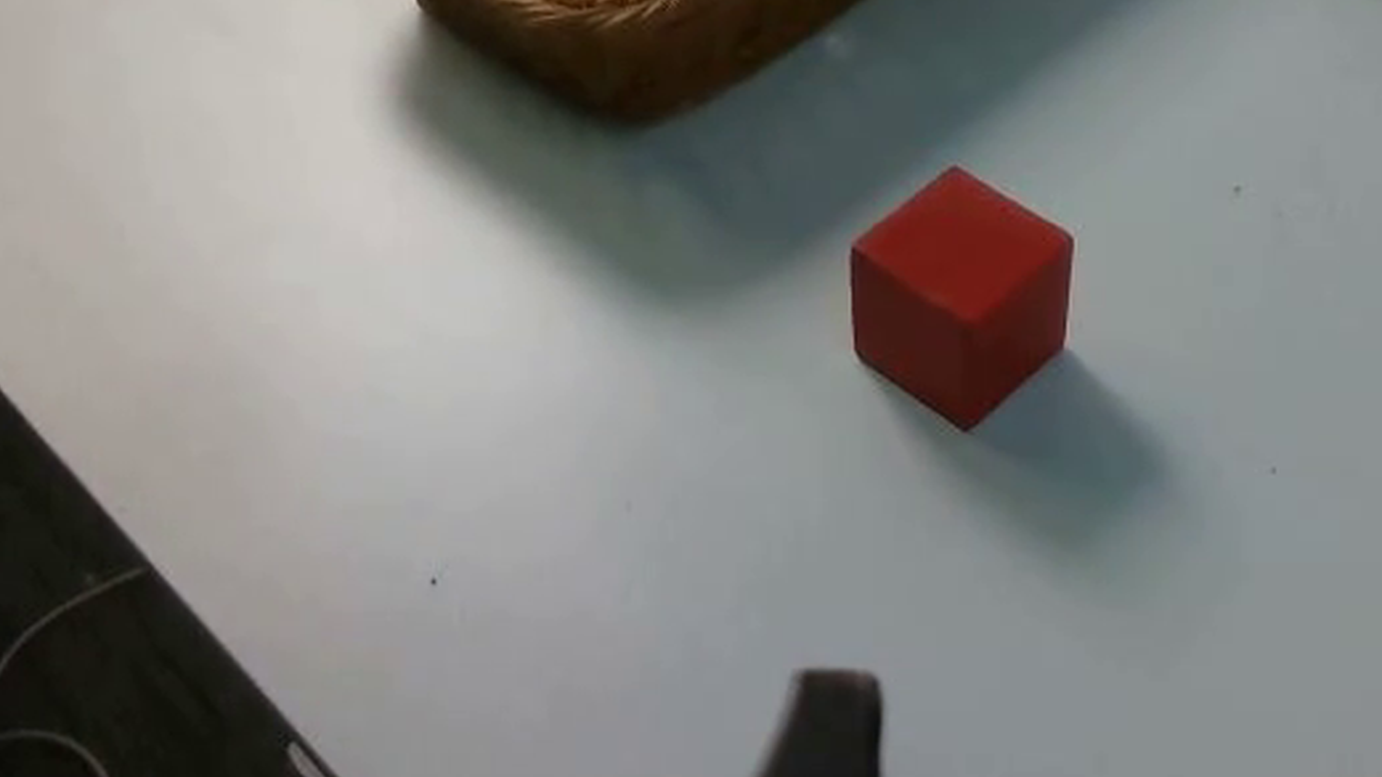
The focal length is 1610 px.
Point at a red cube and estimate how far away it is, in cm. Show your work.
Location: (964, 279)
Endpoints: (899, 383), (1020, 205)
Span in pixels = √((1020 - 899)² + (383 - 205)²) = 215 px
Actual span ≈ 6.7 cm
Depth = focal length × actual span / span in pixels = 1610 × 6.7 / 215 = 50.2 cm
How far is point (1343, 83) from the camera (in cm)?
61.1
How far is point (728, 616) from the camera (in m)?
0.464
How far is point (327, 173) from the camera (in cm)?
60.1
